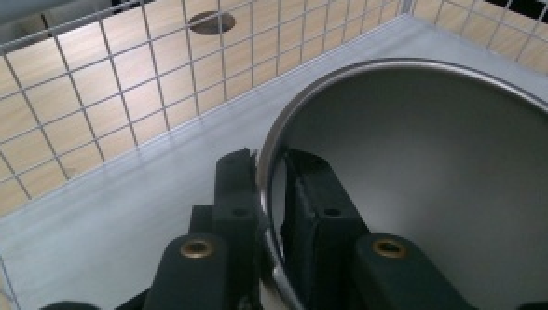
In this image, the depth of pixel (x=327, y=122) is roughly 16 centimetres.
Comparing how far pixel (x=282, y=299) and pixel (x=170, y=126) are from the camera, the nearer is pixel (x=282, y=299).
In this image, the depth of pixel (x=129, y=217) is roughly 23 centimetres.
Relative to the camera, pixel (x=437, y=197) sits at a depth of 18 centimetres.
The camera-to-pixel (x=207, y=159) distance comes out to 26 centimetres.
